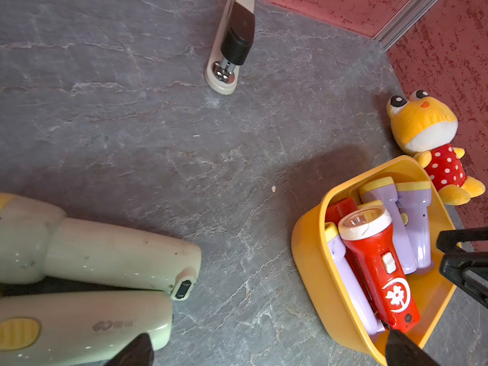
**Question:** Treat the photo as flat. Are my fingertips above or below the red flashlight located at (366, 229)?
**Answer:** Below.

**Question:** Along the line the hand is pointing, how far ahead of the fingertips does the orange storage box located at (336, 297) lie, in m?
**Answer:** 0.088 meters.

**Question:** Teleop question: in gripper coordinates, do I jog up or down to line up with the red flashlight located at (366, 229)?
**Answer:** Down.

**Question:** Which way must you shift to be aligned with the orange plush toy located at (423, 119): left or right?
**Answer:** Right.

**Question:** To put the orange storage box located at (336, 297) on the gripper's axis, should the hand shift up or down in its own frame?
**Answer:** Down.

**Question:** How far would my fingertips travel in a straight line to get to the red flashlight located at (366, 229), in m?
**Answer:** 0.146 meters.

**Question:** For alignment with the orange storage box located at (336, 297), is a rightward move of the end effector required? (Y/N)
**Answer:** Y.

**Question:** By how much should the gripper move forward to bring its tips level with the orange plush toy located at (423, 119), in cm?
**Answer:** 35.4 centimeters.

